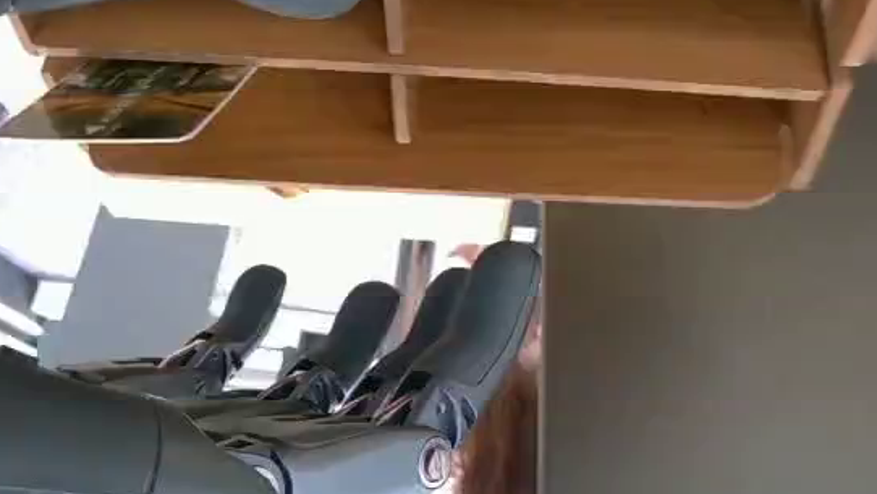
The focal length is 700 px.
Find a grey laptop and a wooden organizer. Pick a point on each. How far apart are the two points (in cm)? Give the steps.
Grey laptop: pixel (800, 426), depth ≈ 18.0 cm
Wooden organizer: pixel (599, 46), depth ≈ 16.9 cm
Gap in the image plane ≈ 11.1 cm
Depth gap = 18.0 − 16.9 = 1.1 cm
Total distance = √(gap in the image plane² + depth gap²) = √(11.1² + 1.1²) = 11.2 cm
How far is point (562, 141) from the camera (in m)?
0.19
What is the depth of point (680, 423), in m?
0.18
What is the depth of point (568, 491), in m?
0.17
